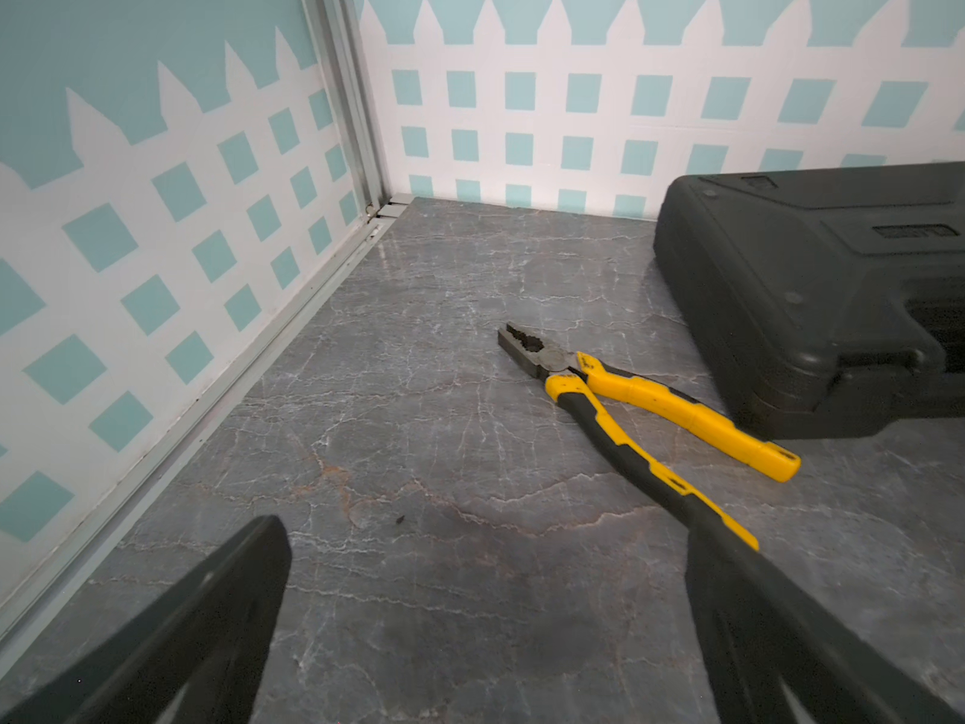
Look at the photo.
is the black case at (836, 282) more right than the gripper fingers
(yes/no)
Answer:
yes
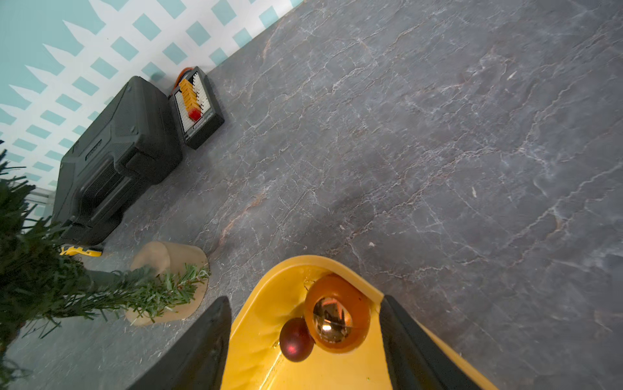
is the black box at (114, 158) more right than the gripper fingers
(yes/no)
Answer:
no
